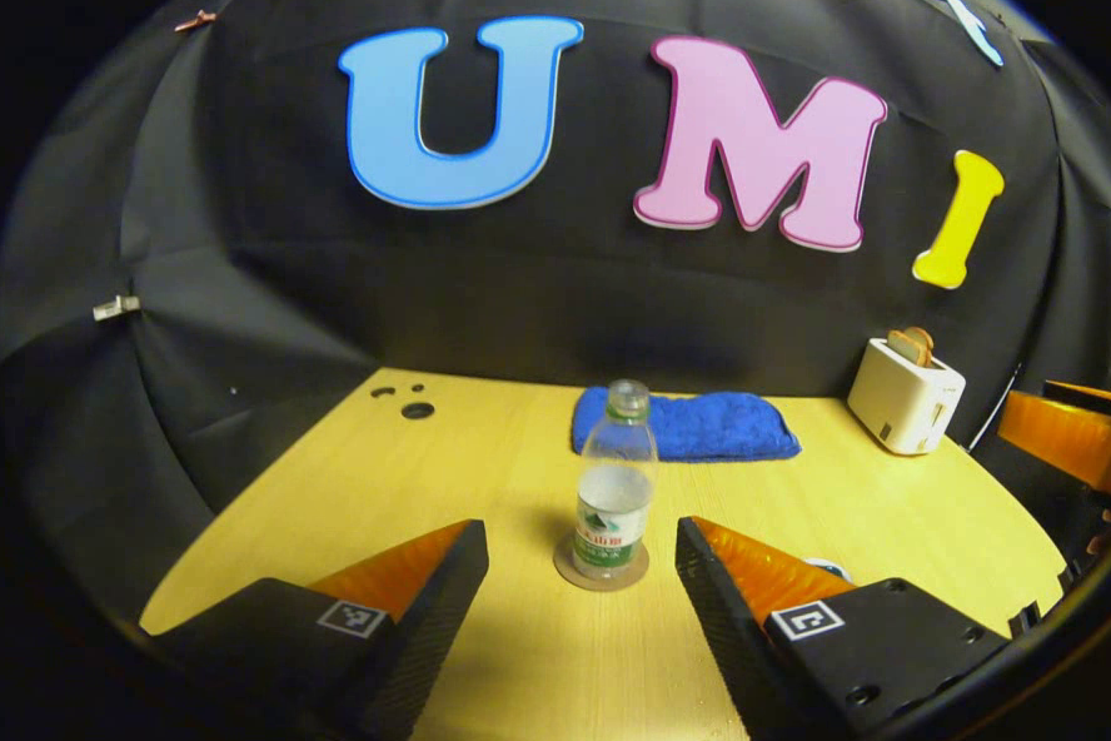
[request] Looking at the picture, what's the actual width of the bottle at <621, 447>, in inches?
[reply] 2.1 in
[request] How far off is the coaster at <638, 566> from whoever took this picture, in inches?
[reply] 14.0 in
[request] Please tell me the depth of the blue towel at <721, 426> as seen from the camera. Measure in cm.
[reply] 57.6 cm
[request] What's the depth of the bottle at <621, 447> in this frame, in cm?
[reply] 27.2 cm
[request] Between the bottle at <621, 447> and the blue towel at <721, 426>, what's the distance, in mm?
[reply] 361 mm
